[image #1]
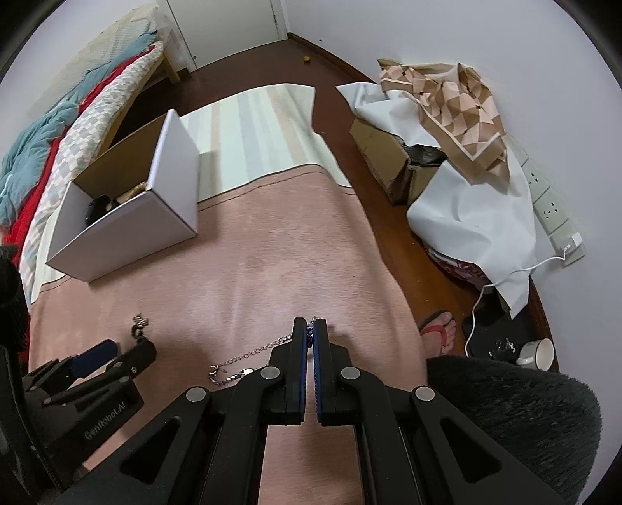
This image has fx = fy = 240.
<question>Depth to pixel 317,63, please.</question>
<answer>44.4 inches.</answer>
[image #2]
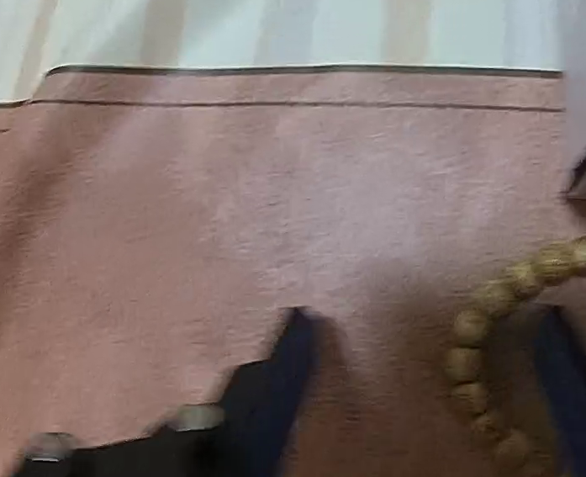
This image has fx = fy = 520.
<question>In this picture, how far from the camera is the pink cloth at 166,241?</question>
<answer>6.0 inches.</answer>
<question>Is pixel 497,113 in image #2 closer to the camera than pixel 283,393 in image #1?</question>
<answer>No.</answer>
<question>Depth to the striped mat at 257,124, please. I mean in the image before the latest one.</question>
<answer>9.7 inches.</answer>
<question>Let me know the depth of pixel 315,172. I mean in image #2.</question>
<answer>5.5 inches.</answer>
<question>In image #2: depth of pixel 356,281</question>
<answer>5.3 inches.</answer>
